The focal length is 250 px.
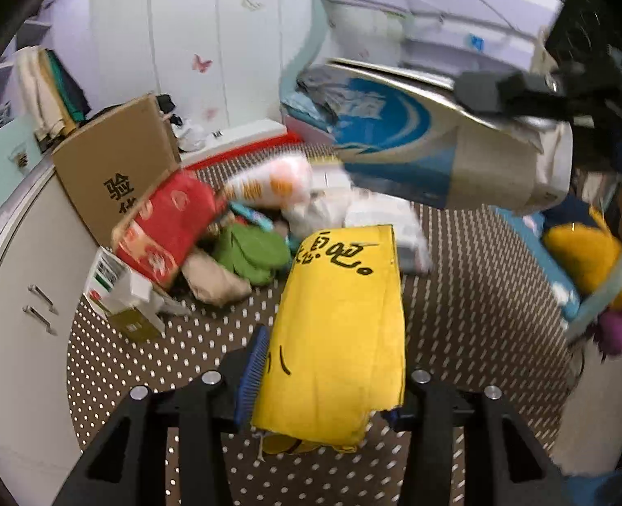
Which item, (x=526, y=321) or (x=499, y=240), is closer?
(x=526, y=321)

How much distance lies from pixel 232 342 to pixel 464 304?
207mm

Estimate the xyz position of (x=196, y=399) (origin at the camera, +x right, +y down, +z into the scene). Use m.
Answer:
(-0.035, 0.044, 0.062)

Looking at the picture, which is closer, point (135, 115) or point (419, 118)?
point (419, 118)

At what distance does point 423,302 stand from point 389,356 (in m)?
0.151

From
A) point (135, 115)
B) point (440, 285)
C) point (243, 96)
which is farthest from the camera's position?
point (243, 96)

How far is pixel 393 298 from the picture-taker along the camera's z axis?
0.085 meters

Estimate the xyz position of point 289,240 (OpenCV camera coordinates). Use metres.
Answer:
(-0.019, -0.011, 0.231)

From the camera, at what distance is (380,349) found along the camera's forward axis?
0.245 feet

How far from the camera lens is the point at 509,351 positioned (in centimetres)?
16.1

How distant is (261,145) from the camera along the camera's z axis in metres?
1.336

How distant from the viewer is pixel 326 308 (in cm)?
8.9

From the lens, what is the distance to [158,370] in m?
0.164

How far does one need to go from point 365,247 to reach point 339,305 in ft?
0.097

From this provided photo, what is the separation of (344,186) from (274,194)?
0.291ft

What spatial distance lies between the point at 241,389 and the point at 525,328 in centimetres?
25.8

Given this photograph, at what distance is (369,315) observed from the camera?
3.26 inches

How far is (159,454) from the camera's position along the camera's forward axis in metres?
0.047

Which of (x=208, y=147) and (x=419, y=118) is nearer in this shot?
(x=419, y=118)

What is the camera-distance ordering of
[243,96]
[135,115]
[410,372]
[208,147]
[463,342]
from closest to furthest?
[410,372], [463,342], [135,115], [208,147], [243,96]

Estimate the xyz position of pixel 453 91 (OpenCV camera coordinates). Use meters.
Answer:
(0.054, -0.063, 0.070)

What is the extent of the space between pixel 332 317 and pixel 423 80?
0.323ft

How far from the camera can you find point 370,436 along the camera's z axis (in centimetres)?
13.0
